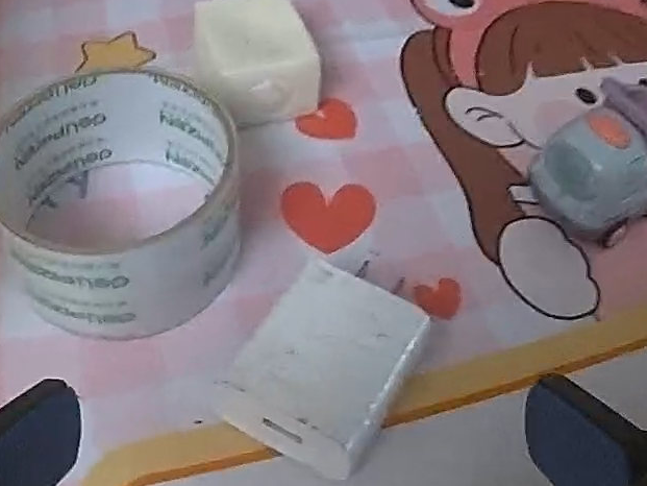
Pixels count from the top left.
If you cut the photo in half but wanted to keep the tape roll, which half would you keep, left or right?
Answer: left
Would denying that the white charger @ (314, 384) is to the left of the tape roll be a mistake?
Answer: no
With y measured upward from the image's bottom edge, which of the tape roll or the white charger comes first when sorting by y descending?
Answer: the tape roll
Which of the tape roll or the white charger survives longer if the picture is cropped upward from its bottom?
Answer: the tape roll
